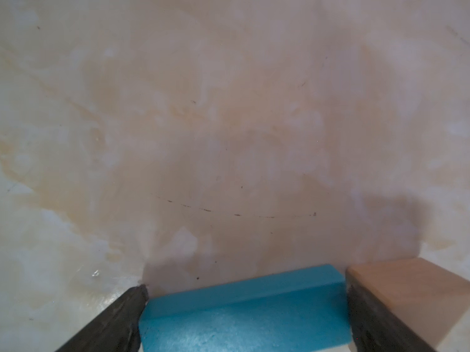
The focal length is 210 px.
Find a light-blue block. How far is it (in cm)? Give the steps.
Position in the image: (251, 322)
Endpoints: (142, 344), (346, 304)
Apparent size = sqrt((346 - 142)**2 + (344 - 304)**2) = 208 px
Actual size ~ 8.5 cm
Distance from the camera = focal length * actual size / apparent size = 210 * 8.5 / 208 = 8.6 cm
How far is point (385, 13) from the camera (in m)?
0.096
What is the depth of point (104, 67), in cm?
8.8
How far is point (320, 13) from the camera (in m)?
0.094
